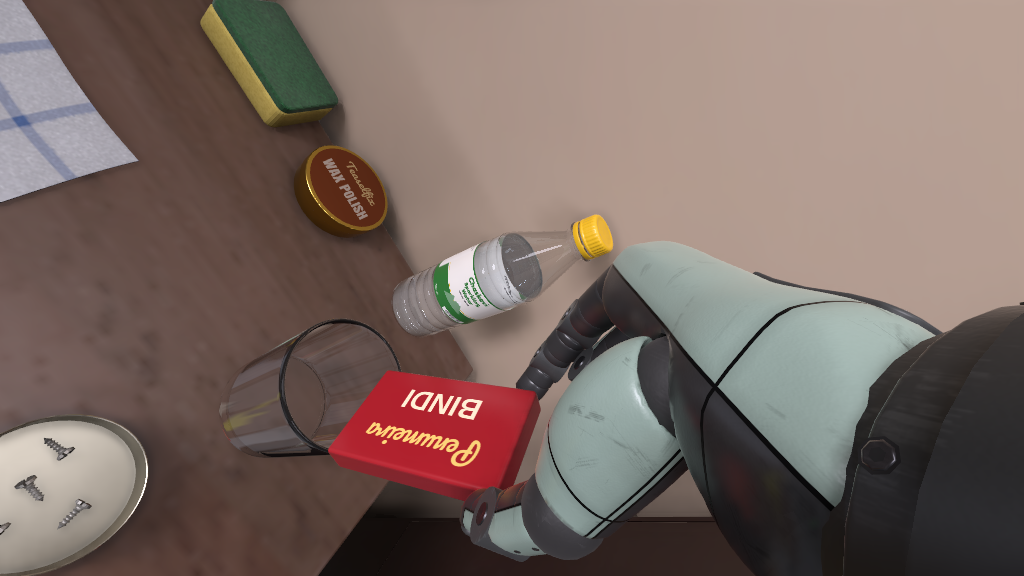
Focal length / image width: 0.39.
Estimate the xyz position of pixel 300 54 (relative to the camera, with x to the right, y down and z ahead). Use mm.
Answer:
(-187, -207, 374)

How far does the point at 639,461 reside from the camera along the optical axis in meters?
0.08

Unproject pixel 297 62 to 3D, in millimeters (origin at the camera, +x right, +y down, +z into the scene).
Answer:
(-187, -197, 369)

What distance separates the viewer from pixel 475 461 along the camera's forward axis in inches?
6.54

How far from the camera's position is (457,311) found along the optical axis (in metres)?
0.37

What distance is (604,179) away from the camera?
34.1cm

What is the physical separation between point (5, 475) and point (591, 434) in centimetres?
28.1

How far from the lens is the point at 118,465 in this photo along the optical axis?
228mm

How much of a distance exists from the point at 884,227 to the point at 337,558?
2.610ft

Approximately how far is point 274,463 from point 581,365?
24.3 cm

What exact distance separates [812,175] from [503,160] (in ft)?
0.75

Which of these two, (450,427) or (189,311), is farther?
(189,311)

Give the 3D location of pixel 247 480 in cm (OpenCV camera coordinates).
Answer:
(-17.2, 12.5, 27.5)

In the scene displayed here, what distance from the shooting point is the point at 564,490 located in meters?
0.10

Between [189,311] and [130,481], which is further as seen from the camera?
[189,311]

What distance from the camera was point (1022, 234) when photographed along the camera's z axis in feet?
0.85

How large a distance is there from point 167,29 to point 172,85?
0.05 meters

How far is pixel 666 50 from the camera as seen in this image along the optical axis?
0.29 meters

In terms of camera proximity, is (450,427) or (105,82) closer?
(450,427)

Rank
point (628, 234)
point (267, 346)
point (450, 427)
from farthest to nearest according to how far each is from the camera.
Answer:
point (628, 234) > point (267, 346) > point (450, 427)

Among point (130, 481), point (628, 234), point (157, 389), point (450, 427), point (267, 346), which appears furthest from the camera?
point (628, 234)

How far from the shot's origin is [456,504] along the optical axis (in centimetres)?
64.8

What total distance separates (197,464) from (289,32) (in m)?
0.35
